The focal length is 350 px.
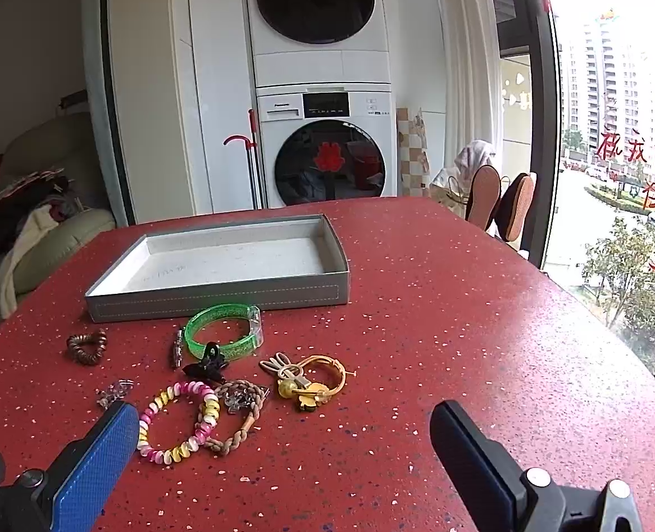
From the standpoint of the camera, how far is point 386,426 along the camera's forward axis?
210 mm

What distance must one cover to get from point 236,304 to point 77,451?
0.266m

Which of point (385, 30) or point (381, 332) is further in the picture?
point (385, 30)

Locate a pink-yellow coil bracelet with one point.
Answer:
(179,422)

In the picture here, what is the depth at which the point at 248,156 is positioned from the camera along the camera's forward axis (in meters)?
1.274

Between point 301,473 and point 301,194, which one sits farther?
point 301,194

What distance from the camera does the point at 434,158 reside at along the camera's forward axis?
1.650 m

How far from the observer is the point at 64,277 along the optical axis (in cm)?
45.9

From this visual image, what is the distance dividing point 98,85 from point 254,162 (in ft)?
2.391

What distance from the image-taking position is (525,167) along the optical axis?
1586mm

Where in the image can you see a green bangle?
[226, 336]

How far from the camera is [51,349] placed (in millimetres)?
281

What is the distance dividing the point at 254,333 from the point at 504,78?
1.591 meters

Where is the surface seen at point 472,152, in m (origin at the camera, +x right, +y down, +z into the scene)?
(0.536, -0.421, 1.140)

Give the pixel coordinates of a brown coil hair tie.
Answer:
(86, 347)

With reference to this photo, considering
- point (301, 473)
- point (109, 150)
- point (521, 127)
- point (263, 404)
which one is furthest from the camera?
point (521, 127)

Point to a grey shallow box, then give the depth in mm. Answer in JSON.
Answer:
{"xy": [224, 298], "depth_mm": 332}

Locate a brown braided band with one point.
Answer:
[239,419]

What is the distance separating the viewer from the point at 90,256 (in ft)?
1.774

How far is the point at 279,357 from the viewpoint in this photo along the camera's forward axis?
0.904ft

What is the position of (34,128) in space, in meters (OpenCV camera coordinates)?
(-1.559, -0.835, 1.284)

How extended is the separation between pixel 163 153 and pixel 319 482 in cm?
127.4
